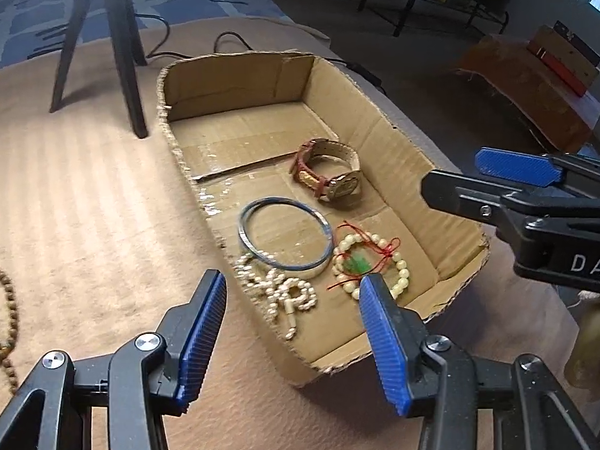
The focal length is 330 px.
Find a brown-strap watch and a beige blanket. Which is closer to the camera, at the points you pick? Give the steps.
Brown-strap watch: at (326, 187), depth ≈ 25.8 cm
Beige blanket: at (85, 211), depth ≈ 21.9 cm
Comparison: 21.9 < 25.8
Closer to the camera: beige blanket
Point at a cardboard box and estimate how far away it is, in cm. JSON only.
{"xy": [234, 117], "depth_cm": 31.2}
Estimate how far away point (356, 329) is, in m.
0.207
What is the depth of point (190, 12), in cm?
49.5
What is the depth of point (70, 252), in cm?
19.6
